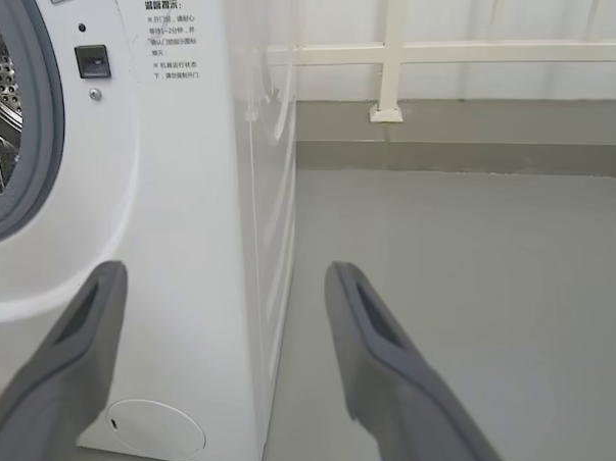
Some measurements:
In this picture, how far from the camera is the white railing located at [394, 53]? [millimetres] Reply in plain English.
The white railing located at [394, 53] lies at roughly 1009mm from the camera.
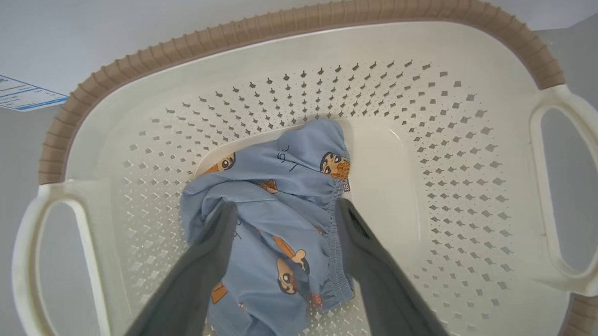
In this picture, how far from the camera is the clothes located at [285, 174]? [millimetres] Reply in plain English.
The clothes located at [285, 174] lies at roughly 214mm from the camera.
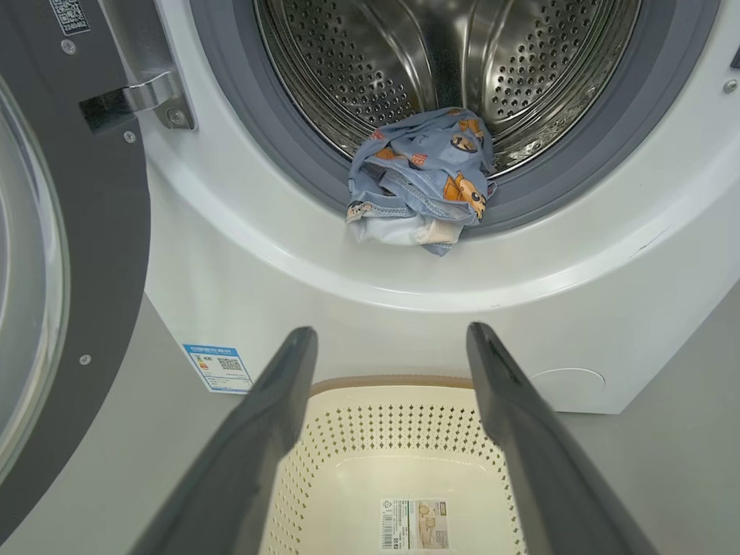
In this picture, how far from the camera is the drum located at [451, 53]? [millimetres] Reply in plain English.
The drum located at [451, 53] lies at roughly 523mm from the camera.
